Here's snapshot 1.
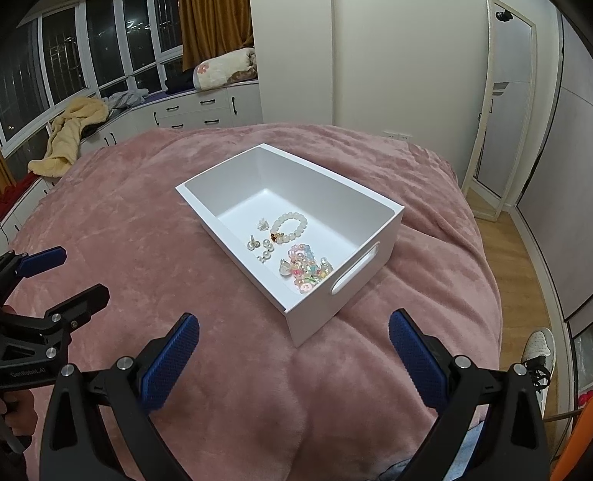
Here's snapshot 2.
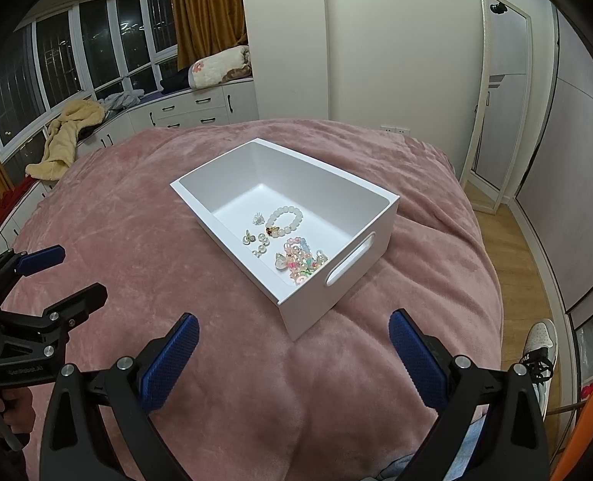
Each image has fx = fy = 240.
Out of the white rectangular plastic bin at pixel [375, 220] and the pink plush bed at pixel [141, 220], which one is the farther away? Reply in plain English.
I think the pink plush bed.

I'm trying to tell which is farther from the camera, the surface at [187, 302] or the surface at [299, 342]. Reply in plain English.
The surface at [187, 302] is deeper.

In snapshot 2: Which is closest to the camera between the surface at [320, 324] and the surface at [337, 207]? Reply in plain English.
It looks like the surface at [320, 324] is nearer.

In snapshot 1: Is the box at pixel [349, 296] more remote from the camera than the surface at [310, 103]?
no

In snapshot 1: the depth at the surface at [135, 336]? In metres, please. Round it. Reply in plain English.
Approximately 0.26 meters.

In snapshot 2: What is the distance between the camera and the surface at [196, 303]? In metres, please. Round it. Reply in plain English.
I'd say 0.29 meters.

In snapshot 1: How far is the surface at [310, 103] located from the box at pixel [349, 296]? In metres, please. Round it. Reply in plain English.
Around 1.08 meters, point to point.

